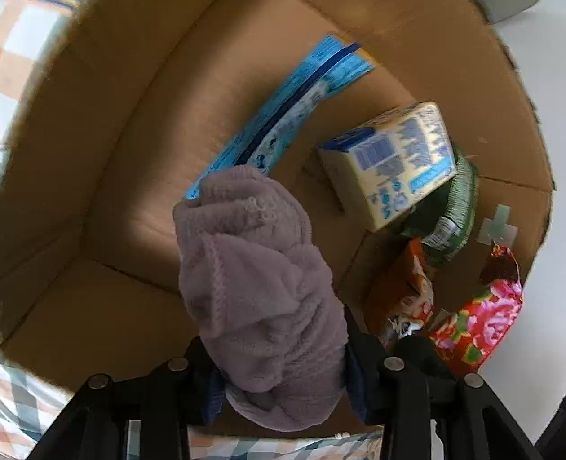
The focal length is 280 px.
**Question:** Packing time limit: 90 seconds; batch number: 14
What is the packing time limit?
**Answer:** 90 seconds

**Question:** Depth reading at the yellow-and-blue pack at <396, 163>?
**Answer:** 0.174 meters

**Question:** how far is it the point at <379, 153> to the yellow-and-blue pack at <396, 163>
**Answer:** 0.016 meters

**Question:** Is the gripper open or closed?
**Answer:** Partly open, around the cloth

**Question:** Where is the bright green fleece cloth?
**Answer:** The fleece cloth is mauve, between the gripper fingers

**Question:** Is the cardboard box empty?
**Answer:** No

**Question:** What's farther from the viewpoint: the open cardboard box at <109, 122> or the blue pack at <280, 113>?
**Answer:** the blue pack

